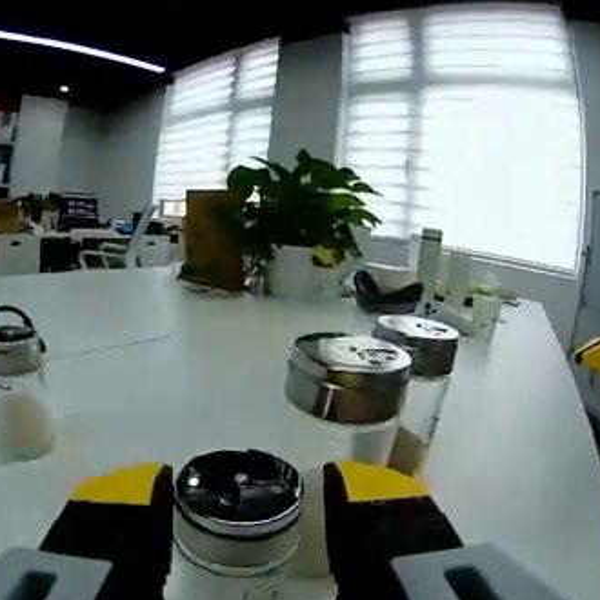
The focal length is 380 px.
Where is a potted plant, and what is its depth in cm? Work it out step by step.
Location: (295, 219)
Edge pixels: (235, 232), (374, 214)
Size in pixels = √((374 - 235)² + (232 - 214)²) = 140 px
Actual size ≈ 33.8 cm
Depth = focal length × actual size / size in pixels = 380 × 33.8 / 140 = 91.7 cm
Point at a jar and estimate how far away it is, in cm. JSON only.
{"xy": [11, 348], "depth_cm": 20.5}
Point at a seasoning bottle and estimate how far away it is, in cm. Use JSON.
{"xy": [237, 497], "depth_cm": 10.8}
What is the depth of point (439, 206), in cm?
213.5
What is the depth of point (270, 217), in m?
0.888
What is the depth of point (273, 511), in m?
0.104
